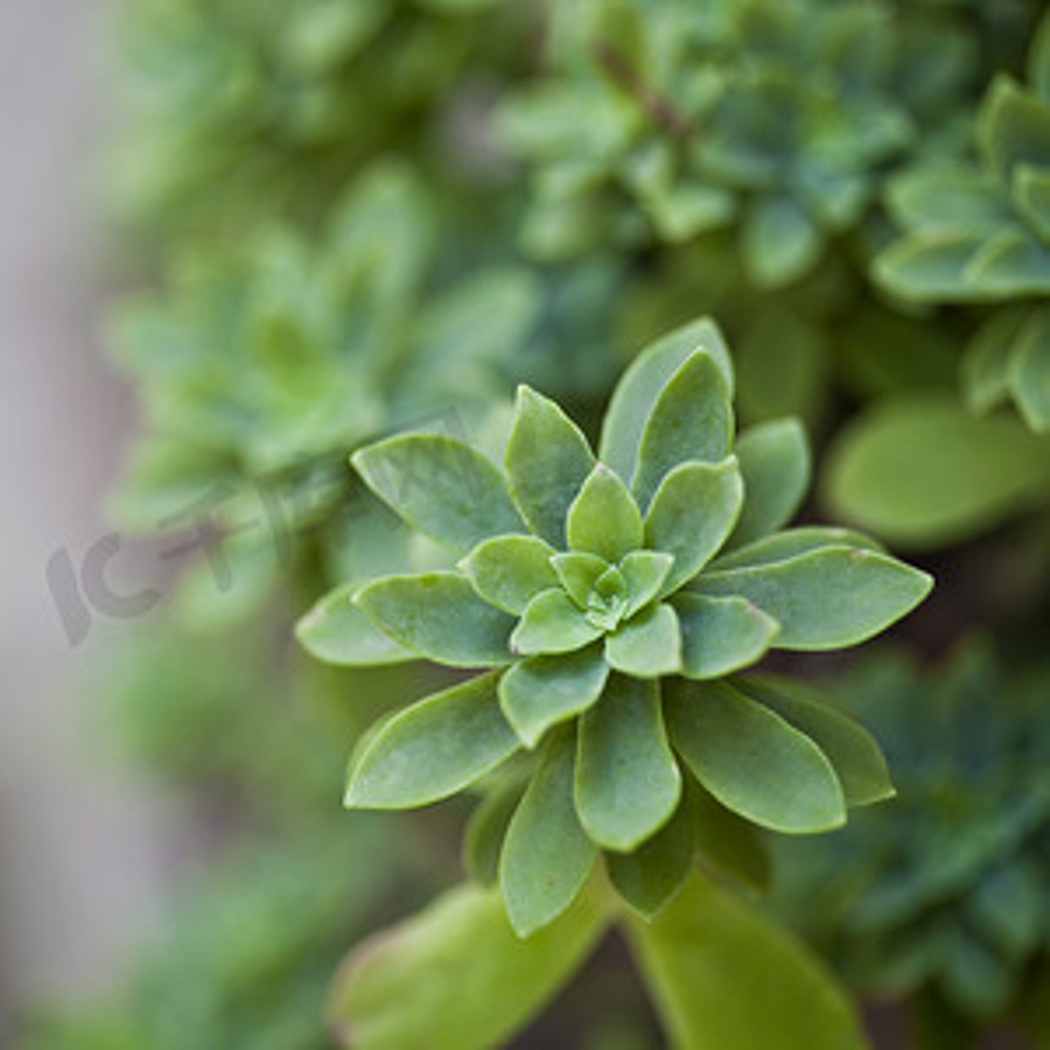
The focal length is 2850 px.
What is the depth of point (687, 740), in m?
0.277
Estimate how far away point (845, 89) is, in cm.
33.9
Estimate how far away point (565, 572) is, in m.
0.280
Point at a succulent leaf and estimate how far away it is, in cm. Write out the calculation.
Location: (432, 747)
Opposite edges: (344, 799), (498, 712)
Span in the image = sqrt((498 - 344)^2 + (799 - 712)^2) = 177 px
Physical span ≈ 1.7 cm
Depth = focal length * physical span / span in the image = 2850 * 1.7 / 177 = 27.4 cm
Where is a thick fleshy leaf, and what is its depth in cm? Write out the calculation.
Location: (824, 593)
Opposite edges: (691, 589), (925, 593)
Span in the image = sqrt((925 - 691)^2 + (593 - 589)^2) = 234 px
Physical span ≈ 2.2 cm
Depth = focal length * physical span / span in the image = 2850 * 2.2 / 234 = 26.8 cm
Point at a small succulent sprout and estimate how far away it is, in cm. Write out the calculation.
Location: (614, 638)
Opposite edges: (404, 806), (796, 428)
Span in the image = sqrt((796 - 404)^2 + (806 - 428)^2) = 545 px
Physical span ≈ 5.3 cm
Depth = focal length * physical span / span in the image = 2850 * 5.3 / 545 = 27.7 cm
